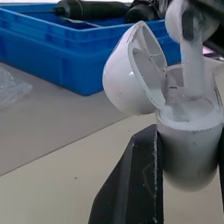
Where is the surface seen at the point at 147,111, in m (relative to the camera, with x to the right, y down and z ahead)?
(0.009, 0.000, 0.081)

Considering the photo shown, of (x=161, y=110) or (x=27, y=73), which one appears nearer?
(x=161, y=110)

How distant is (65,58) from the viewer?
1.295ft

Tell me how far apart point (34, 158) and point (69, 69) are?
0.151m

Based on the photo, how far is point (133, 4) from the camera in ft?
1.830

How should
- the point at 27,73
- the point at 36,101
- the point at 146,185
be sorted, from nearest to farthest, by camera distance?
the point at 146,185, the point at 36,101, the point at 27,73

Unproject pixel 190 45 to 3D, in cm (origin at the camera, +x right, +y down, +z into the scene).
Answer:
(1.9, -1.6, 7.0)

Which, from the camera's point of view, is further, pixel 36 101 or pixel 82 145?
pixel 36 101

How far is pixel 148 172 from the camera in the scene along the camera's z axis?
0.219 feet

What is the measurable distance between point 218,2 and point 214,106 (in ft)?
0.101

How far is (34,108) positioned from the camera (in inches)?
14.46

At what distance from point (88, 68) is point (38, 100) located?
72 millimetres

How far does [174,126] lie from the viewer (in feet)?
0.253

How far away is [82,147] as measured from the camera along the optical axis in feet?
0.983

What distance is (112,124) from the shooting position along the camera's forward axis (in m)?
0.344

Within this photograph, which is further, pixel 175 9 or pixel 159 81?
pixel 159 81

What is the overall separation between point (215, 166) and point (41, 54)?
36.8 cm

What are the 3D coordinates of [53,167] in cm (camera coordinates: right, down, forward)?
(-4.9, 4.7, 27.0)

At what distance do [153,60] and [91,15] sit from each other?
50.1cm

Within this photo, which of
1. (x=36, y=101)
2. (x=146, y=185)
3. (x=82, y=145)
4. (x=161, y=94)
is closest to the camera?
(x=146, y=185)

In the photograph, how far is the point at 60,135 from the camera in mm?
319

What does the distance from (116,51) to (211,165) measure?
0.042 m

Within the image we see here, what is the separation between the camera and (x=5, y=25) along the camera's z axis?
46.3 cm
